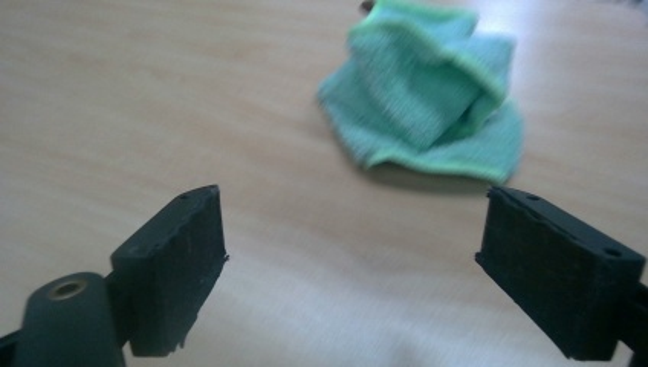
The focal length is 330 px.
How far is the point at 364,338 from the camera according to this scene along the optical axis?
144mm

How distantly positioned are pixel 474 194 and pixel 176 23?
12.80 inches

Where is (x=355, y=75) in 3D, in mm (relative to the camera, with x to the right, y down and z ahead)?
(20, -67, 206)

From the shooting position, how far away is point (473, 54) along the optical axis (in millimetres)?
174

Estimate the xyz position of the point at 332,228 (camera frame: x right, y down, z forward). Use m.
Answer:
(0.005, 0.024, 0.179)

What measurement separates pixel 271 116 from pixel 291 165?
0.051 meters

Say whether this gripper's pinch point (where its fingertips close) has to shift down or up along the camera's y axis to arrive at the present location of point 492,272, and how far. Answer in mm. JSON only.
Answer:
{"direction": "down", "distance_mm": 18}

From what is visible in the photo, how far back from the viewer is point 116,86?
0.269 metres

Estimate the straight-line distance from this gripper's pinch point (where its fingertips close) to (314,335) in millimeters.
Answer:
70

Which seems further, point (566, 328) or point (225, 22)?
point (225, 22)

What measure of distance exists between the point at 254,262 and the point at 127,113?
16.4 cm

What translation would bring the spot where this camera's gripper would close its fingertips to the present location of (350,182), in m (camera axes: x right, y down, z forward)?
(0.007, -0.007, 0.087)

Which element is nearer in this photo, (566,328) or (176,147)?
(566,328)

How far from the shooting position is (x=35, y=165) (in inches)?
8.46

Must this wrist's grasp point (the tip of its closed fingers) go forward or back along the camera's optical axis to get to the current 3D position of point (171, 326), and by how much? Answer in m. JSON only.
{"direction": "back", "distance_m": 0.044}

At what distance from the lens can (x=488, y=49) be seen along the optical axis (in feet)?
0.587

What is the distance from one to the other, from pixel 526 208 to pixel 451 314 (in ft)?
0.288

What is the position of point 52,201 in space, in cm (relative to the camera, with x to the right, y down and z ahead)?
(-16.1, 1.1, 19.7)

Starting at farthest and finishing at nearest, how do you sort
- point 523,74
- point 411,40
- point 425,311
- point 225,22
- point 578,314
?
point 225,22
point 523,74
point 411,40
point 425,311
point 578,314

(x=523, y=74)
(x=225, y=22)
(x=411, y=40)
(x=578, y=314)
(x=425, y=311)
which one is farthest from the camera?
(x=225, y=22)

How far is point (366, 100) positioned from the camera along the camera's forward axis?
202 millimetres

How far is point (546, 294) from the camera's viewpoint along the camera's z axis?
74 millimetres

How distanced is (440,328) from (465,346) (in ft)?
0.038

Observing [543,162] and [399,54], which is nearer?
[399,54]

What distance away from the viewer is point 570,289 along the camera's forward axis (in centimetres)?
6.8

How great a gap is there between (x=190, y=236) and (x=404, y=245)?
0.121 metres

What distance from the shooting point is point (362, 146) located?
195 mm
